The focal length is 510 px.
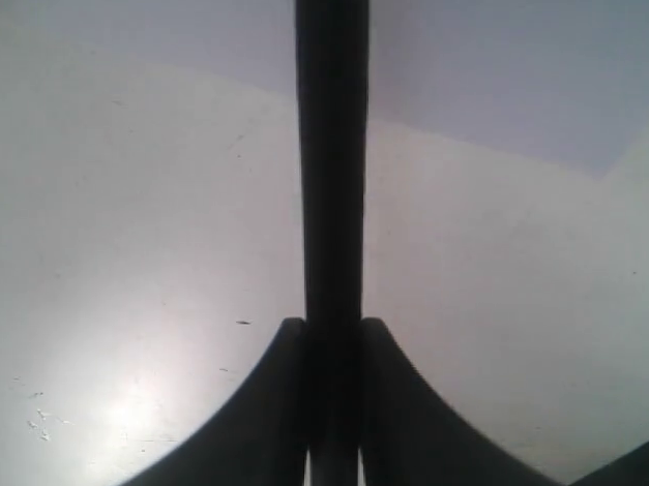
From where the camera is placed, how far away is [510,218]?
0.172m

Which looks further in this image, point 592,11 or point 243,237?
point 243,237

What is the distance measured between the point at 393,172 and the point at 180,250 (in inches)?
3.58

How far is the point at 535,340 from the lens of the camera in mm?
216

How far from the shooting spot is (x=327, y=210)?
0.331 feet

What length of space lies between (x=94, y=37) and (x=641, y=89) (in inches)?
5.94

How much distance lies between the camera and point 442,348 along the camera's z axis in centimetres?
22.6

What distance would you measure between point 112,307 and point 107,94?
10.8cm

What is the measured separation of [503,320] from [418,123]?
99mm

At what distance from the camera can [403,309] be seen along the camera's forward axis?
0.211 metres

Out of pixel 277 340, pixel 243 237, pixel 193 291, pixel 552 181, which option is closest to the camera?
pixel 277 340

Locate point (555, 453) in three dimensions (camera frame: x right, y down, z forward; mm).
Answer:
(122, 111, 277)

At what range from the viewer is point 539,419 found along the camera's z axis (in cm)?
25.7

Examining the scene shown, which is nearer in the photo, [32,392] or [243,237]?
[243,237]

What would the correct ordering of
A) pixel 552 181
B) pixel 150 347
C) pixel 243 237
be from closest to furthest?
pixel 552 181 < pixel 243 237 < pixel 150 347

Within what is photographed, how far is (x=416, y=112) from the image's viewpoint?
14.8 cm

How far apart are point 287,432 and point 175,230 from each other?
132mm

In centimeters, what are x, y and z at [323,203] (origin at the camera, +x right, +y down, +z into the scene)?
(0.0, -0.8, 10.1)

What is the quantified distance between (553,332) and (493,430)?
3.29 inches

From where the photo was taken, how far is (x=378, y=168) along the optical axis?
163 millimetres

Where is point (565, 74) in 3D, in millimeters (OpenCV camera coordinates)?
(65, -45, 136)

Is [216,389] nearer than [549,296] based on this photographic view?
No

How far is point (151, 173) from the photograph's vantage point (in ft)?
0.575
